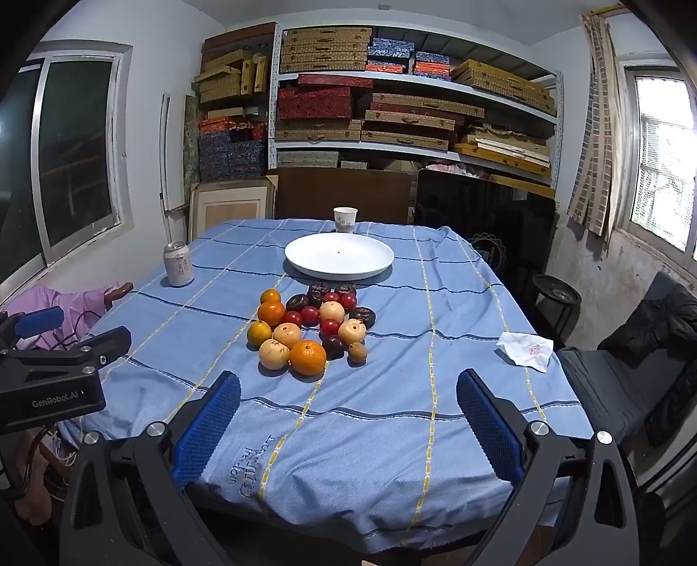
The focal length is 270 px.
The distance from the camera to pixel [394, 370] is 0.346 meters.
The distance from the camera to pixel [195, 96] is 1.258 meters.
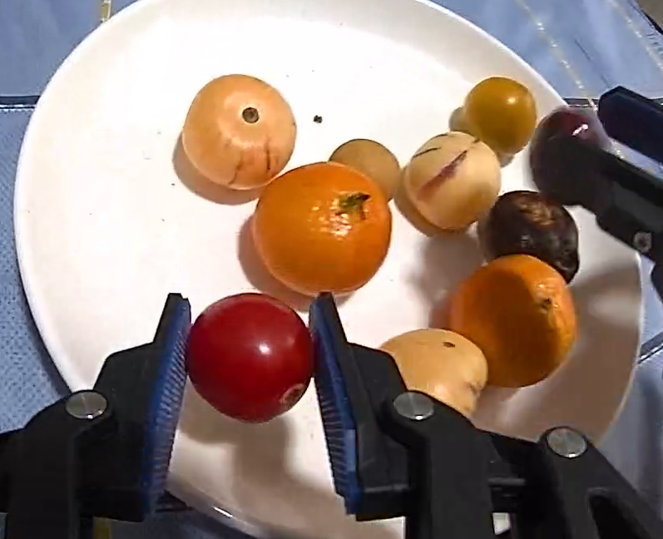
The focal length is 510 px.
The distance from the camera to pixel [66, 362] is 0.117 meters.
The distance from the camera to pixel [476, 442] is 0.074 meters.
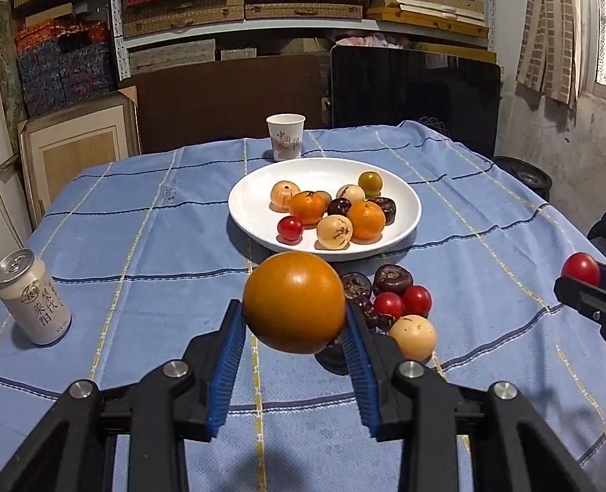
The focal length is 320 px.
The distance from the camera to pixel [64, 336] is 0.263 meters.
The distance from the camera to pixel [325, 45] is 1.292 meters.
